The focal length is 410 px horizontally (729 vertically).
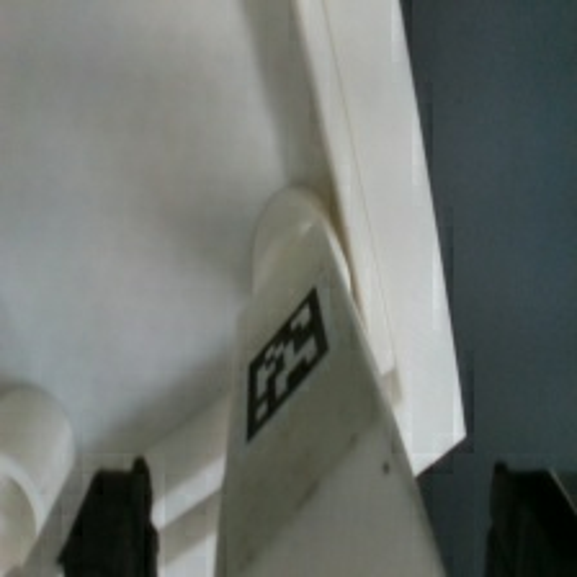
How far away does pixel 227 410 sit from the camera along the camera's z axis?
0.540ft

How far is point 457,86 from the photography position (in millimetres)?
155

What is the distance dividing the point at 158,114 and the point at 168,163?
1.0 centimetres

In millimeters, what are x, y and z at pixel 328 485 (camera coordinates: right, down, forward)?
(5, 17, 61)

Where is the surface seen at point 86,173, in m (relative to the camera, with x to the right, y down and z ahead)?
(-0.074, -0.022, 0.146)

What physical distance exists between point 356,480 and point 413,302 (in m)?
0.085

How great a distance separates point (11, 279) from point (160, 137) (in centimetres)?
6.4

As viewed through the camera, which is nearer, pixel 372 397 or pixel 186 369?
pixel 372 397

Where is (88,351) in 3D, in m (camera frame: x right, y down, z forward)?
(-0.080, 0.015, 0.160)

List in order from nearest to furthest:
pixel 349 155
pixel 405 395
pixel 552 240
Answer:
pixel 349 155 → pixel 405 395 → pixel 552 240

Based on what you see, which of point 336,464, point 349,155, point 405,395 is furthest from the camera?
point 405,395

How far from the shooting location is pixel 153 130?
14.5 centimetres

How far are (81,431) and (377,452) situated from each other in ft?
0.482

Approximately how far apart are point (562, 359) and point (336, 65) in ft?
0.458

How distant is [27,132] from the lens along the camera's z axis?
0.462 ft

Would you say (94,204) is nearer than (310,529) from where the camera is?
No

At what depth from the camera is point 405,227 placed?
0.435ft

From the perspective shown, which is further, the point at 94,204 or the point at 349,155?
the point at 94,204

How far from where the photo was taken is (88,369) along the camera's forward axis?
0.531ft

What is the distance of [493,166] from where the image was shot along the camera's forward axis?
6.42 inches

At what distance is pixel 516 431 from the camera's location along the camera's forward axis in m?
0.191

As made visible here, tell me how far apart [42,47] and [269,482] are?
0.396 ft

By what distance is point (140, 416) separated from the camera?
0.168 metres
